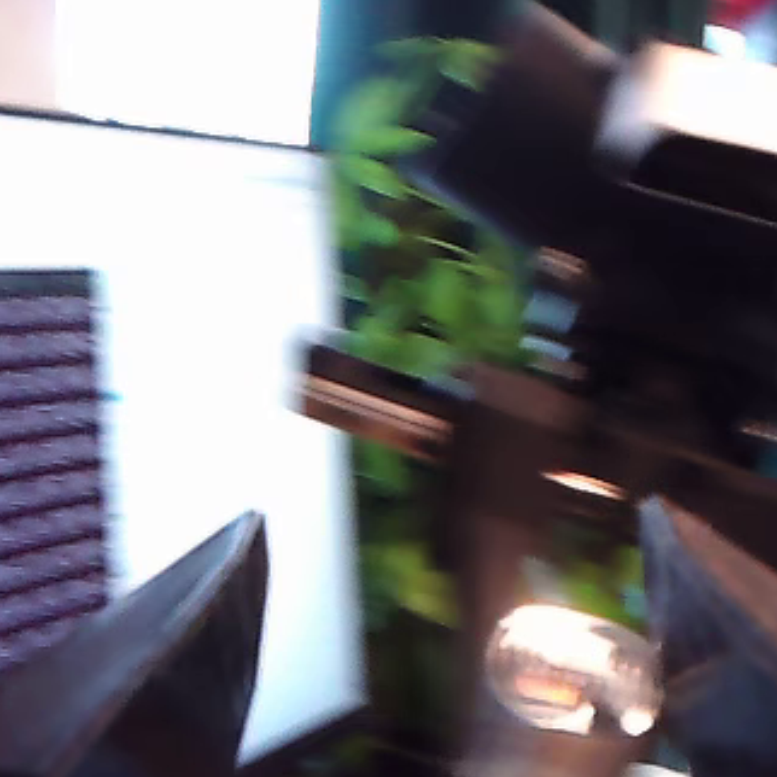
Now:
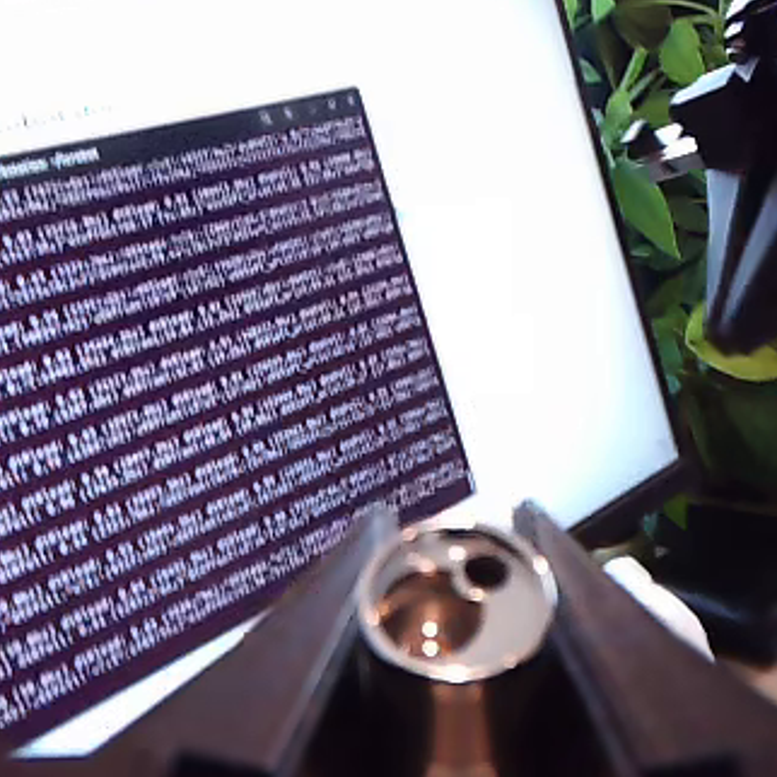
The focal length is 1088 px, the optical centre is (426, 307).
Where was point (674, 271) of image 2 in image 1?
[387, 500]
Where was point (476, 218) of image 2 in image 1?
[194, 422]
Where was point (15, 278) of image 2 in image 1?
out of view
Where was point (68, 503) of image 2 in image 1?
out of view
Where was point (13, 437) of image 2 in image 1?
out of view
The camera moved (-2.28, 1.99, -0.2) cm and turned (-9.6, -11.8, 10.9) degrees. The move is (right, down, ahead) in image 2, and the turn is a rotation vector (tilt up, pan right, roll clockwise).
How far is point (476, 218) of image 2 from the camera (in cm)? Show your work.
Match in image 1: (194, 422)
Lens distortion: small
With the camera's turn undone = (194, 422) rotated by (9.6, 11.8, -10.9) degrees = (429, 259)
Parallax in x = 429 - 476 = -47 px
Pixels from centre = 429 - 426 = 3 px
Depth = (focal length · move right - pixels from centre · move ahead) / parallax = (1088 · (-2.28) - 3 · (-0.2)) / (-47) = (-2480.64 - (-0.6)) / (-47) = -2480.04 / (-47) = 52.8 cm
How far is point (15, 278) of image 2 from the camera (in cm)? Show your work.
Match in image 1: out of view, so can't triangulate
Estimated depth ≈ 39.1 cm
